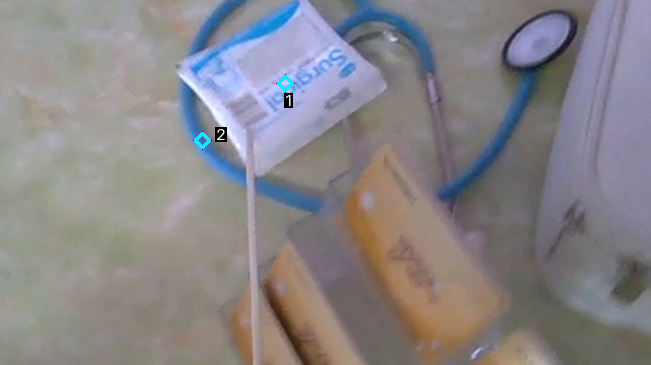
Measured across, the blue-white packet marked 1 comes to 9.5 centimetres.
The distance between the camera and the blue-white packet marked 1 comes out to 42.7 centimetres.
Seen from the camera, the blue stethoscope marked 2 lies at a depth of 43.6 centimetres.
